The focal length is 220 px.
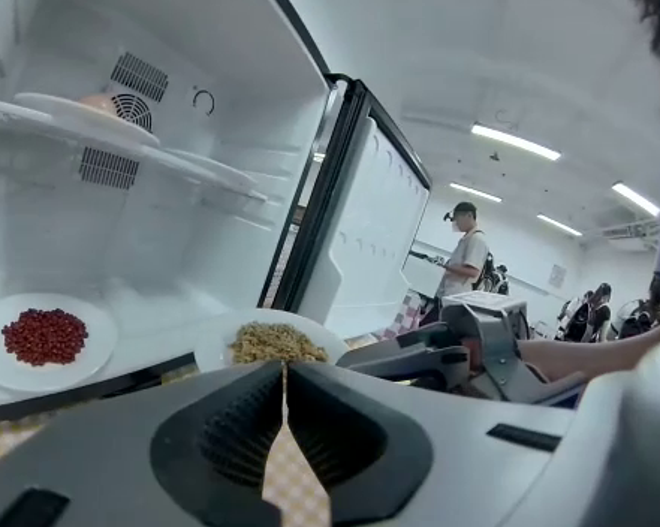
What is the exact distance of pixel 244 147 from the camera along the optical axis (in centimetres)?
34.0

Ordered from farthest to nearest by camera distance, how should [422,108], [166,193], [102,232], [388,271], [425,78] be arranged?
[422,108]
[425,78]
[388,271]
[166,193]
[102,232]

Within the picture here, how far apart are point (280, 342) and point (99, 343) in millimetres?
192

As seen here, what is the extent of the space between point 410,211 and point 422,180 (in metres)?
0.09

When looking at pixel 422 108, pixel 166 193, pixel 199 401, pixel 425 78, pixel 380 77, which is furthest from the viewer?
pixel 422 108

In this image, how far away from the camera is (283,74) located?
0.858 feet

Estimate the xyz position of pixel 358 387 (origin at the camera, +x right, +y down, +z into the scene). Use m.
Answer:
(0.012, 0.047, 0.083)

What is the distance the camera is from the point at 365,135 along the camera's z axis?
1.061ft

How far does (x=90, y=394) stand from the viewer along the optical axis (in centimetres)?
12.6

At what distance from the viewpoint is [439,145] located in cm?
411.1

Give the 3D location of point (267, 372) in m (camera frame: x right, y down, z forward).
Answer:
(-0.027, 0.049, 0.094)

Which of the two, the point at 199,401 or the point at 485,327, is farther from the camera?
the point at 485,327

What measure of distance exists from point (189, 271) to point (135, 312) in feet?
0.54

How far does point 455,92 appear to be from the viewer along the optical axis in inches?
105.82

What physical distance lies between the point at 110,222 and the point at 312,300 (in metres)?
0.35

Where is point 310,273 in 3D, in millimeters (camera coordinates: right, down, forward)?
(-29, 15, 349)

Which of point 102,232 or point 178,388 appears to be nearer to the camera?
point 178,388

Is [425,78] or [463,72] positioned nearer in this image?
[463,72]

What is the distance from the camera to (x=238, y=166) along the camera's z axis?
0.34m

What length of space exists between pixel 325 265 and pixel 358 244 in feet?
0.39

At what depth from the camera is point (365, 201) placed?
1.338ft

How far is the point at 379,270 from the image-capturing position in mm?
545

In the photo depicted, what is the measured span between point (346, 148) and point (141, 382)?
40.4 centimetres
